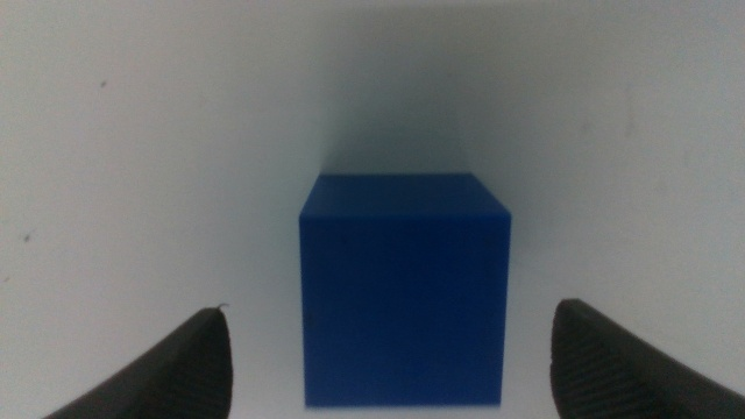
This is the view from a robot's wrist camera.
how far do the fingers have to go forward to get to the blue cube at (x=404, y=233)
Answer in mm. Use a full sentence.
Projected onto the approach axis, the distance from the fingertips to the blue cube at (x=404, y=233) comes to 28mm.
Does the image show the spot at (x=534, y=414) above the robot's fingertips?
No.
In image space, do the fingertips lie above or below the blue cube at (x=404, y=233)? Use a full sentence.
In the image, the fingertips are below the blue cube at (x=404, y=233).
